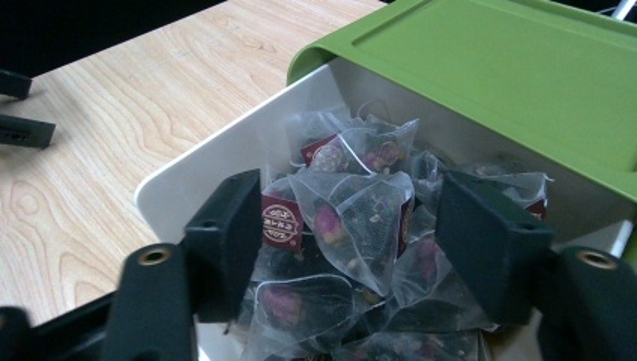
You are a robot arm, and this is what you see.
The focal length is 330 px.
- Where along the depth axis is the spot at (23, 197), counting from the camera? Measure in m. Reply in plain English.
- The depth of the spot at (23, 197) is 0.257 meters.
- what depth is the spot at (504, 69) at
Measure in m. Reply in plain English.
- The range from the camera to the spot at (504, 69) is 0.142 meters.
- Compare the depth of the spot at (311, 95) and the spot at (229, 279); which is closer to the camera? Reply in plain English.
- Between the spot at (311, 95) and the spot at (229, 279), the one closer to the camera is the spot at (229, 279).
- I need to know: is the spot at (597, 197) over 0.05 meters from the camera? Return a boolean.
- True
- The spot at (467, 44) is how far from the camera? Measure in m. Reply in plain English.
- The spot at (467, 44) is at a depth of 0.157 meters.
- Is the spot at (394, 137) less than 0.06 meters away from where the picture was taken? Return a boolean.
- False
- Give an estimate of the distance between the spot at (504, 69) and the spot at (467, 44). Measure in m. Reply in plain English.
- Measured point to point, the spot at (504, 69) and the spot at (467, 44) are 0.025 meters apart.
